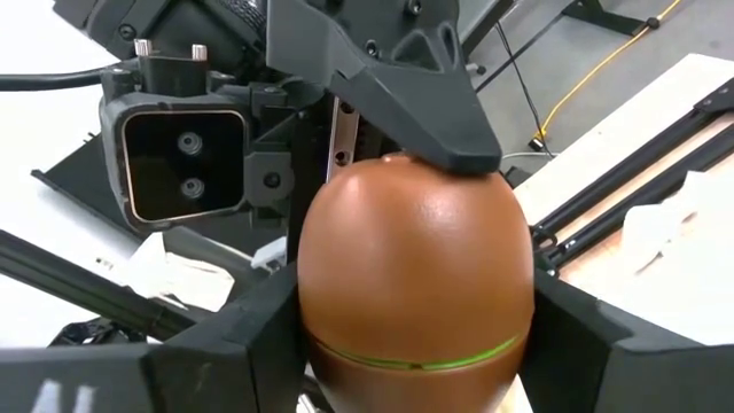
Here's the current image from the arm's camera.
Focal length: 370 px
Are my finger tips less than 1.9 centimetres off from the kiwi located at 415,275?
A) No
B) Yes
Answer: A) No
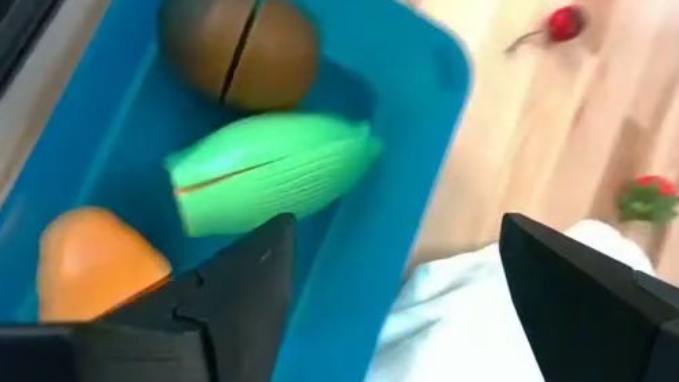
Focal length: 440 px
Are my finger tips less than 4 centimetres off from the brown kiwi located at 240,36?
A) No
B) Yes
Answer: A) No
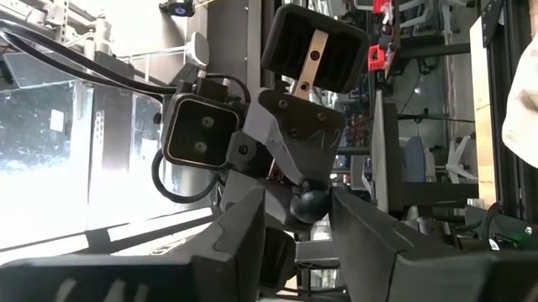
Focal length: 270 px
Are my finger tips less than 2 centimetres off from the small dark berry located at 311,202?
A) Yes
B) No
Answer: A) Yes
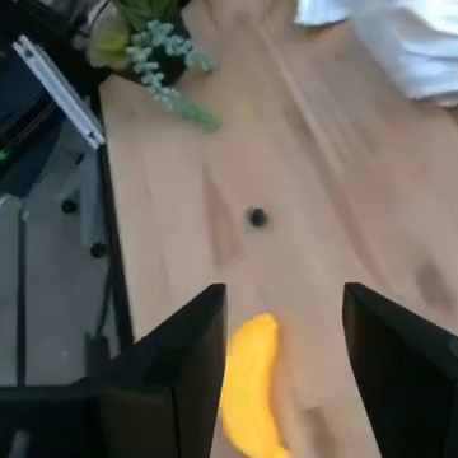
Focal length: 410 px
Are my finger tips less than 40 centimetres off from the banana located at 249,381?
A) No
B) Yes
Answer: B) Yes
